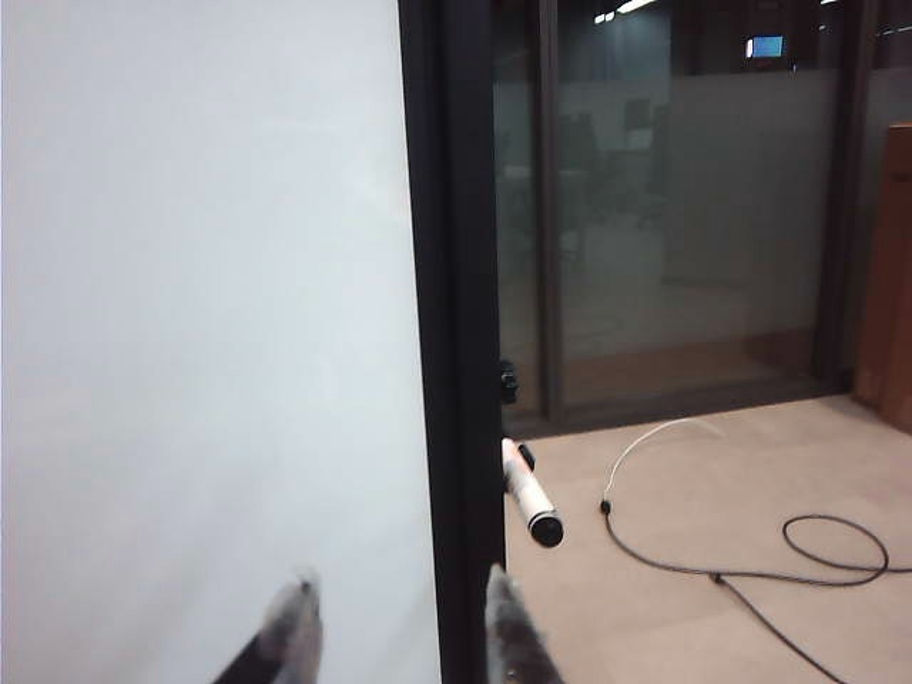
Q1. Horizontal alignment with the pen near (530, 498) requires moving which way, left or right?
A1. Right

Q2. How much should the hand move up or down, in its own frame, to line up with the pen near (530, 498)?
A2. Down by 147 mm

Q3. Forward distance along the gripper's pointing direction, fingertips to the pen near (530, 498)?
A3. About 166 mm

